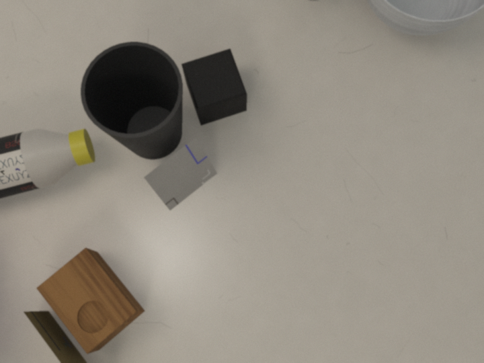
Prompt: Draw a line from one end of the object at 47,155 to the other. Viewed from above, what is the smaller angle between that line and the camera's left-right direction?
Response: 15°.

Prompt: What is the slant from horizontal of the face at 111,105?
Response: 84°.

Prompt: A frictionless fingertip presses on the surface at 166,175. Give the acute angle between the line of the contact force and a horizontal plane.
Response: 30°.

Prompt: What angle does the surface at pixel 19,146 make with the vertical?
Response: 76°.

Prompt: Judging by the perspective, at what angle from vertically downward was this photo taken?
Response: 12°.

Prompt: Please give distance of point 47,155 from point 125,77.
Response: 9 centimeters.

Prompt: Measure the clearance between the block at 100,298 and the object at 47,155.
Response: 7 centimeters.

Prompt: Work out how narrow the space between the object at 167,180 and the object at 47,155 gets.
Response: 5 centimeters.

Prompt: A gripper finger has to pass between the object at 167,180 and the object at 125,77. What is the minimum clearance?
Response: 1 centimeter.

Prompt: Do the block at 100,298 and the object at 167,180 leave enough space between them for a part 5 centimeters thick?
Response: Yes.

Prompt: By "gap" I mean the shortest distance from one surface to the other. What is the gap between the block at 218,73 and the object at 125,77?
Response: 1 centimeter.

